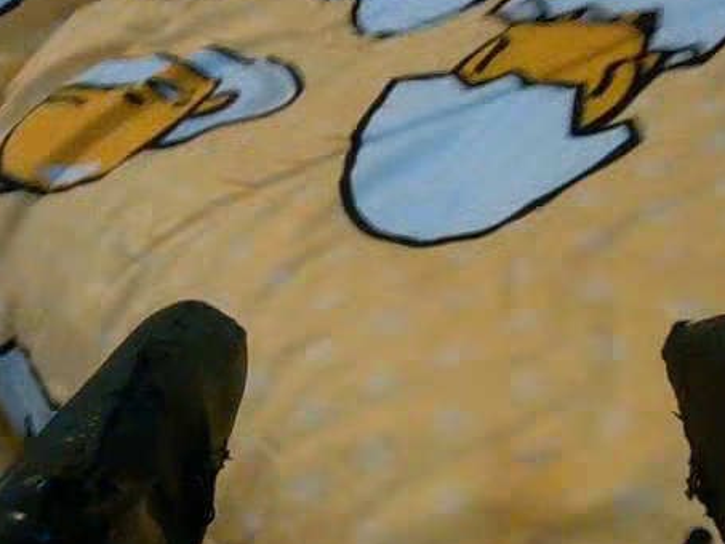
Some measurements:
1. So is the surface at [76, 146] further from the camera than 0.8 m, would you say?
No.
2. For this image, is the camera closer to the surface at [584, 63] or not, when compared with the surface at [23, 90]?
Yes.
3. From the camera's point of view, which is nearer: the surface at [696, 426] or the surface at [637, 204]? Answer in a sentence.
That's the surface at [696, 426].
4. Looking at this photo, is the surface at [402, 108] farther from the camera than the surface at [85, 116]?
No.
